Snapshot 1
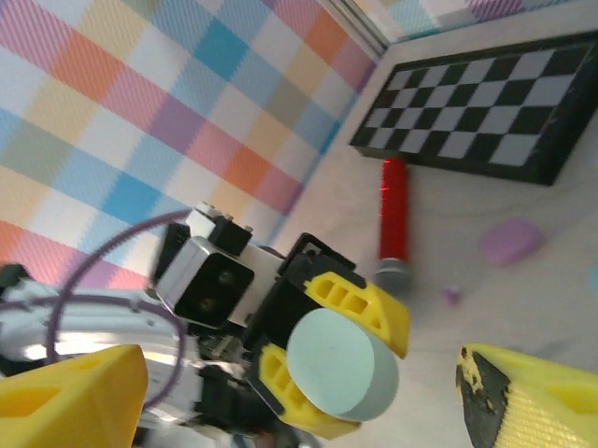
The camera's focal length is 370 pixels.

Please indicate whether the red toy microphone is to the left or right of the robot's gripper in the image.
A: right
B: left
A
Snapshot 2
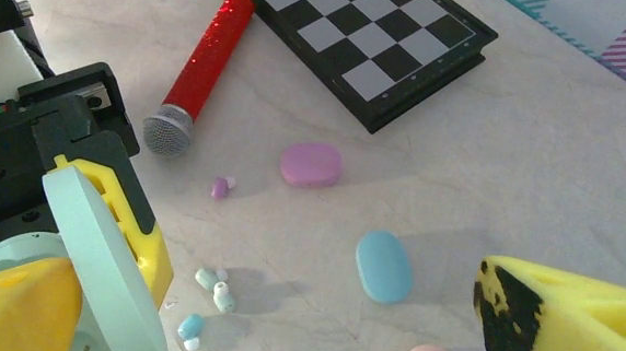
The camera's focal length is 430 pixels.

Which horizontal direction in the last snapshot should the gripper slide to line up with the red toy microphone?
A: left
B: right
A
